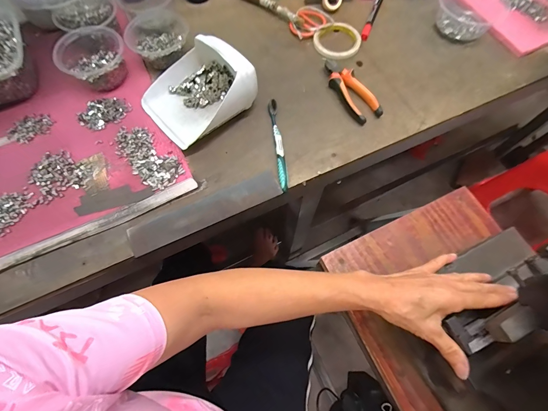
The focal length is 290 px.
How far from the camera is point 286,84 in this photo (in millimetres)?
561

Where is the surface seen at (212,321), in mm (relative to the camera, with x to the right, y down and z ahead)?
(-73, 137, 346)

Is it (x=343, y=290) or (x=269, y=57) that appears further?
(x=269, y=57)

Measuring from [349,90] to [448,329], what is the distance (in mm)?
417

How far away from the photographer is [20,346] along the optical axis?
0.20m

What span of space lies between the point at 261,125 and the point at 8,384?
45.1cm

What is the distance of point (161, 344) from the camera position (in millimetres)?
278

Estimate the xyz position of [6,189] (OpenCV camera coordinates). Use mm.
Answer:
(-434, -26, 477)

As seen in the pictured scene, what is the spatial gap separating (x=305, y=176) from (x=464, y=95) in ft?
1.17

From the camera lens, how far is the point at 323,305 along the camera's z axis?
1.128 feet

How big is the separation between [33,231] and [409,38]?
2.547 ft

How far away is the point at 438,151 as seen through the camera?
128.2 cm

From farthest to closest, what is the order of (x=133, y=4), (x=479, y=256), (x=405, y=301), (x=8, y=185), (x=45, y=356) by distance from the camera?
1. (x=133, y=4)
2. (x=8, y=185)
3. (x=479, y=256)
4. (x=405, y=301)
5. (x=45, y=356)

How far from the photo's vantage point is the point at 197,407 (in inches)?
17.16

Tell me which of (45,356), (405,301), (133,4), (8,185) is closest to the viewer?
(45,356)

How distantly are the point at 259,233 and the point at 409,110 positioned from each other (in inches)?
24.15

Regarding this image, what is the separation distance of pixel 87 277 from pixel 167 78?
35.5 cm

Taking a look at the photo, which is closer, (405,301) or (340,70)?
(405,301)

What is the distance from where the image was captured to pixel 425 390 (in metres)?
0.41

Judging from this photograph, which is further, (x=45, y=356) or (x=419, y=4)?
(x=419, y=4)

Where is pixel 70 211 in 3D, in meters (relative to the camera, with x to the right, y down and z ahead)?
(-0.318, 0.009, 0.459)

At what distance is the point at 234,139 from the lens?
0.52 meters

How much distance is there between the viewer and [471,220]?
0.51m
